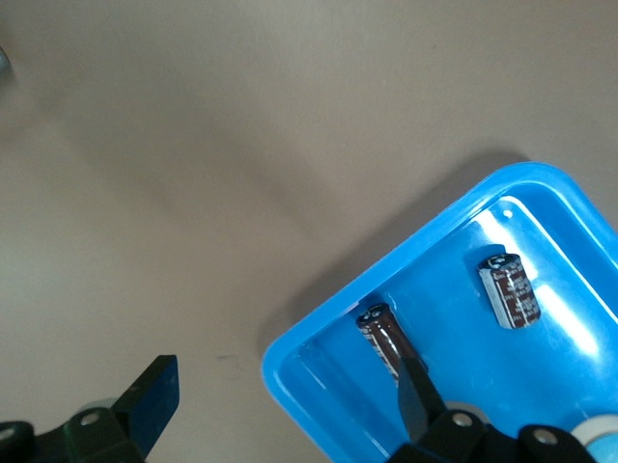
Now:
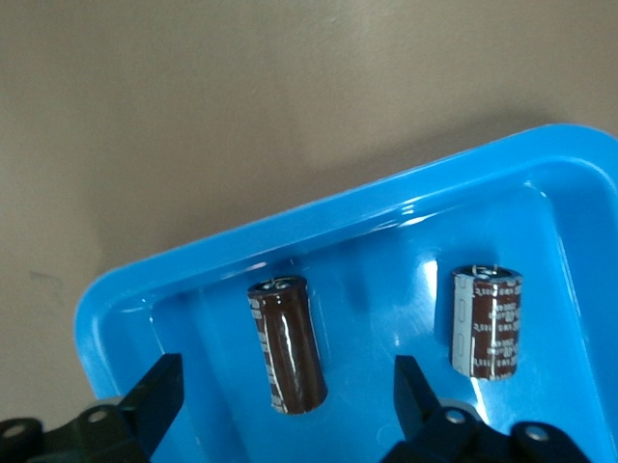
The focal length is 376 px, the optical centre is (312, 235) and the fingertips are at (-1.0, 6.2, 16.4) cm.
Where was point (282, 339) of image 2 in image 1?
[389, 345]
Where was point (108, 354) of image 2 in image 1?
[290, 391]
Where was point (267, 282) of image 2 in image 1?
[365, 313]
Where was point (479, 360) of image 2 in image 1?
[513, 317]
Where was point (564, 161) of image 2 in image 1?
[518, 187]
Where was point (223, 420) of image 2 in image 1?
[365, 403]
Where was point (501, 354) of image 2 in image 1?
[525, 309]
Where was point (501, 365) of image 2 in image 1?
[528, 315]
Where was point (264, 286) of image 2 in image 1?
[364, 318]
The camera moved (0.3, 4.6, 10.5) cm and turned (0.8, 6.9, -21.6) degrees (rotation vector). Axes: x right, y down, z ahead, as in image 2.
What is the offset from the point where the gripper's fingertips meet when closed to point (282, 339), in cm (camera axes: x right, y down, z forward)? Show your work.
In image 1: (389, 345)
Lens distortion: small
With the camera's turn undone = (389, 345) rotated by (-0.8, -6.9, 21.6) degrees = (298, 362)
Shift in y = 362 - 339 = 23 px
Pixels from centre = 362 - 235 = 127 px
Depth = (focal length × move down - pixels from centre × move ahead) / shift = (376 × 4.6 - 127 × 10.5) / 23 = (1729.6 - 1333.5) / 23 = 396.1 / 23 = 17.2 cm
Right of the camera = (x - centre x) × depth / focal length = (282 - 312) × 17.2 / 376 = -1.4 cm
Down from the camera = (y - centre y) × depth / focal length = (339 - 235) × 17.2 / 376 = 4.8 cm
From the fingertips = (right, down, depth) - fingertips = (-1.4, 4.8, 17.2) - (-1.0, 6.2, 16.4) = (-0.4, -1.4, 0.8) cm
Between the fingers? maybe
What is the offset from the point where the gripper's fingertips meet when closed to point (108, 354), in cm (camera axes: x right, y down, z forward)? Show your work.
In image 1: (290, 391)
Lens distortion: small
With the camera's turn undone = (290, 391) rotated by (-0.8, -6.9, 21.6) degrees = (186, 373)
Shift in x = 186 - 108 = 78 px
Pixels from centre = 186 - 312 = -126 px
Depth = (focal length × move right - pixels from centre × move ahead) / shift = (376 × 0.3 - (-126) × 10.5) / 78 = (112.8 - (-1323)) / 78 = 1435.8 / 78 = 18.4 cm
Right of the camera = (x - centre x) × depth / focal length = (108 - 312) × 18.4 / 376 = -10.0 cm
Down from the camera = (y - centre y) × depth / focal length = (354 - 235) × 18.4 / 376 = 5.8 cm
From the fingertips = (right, down, depth) - fingertips = (-10.0, 5.8, 18.4) - (-1.0, 6.2, 16.4) = (-9.0, -0.4, 2.0) cm
Between the fingers? no
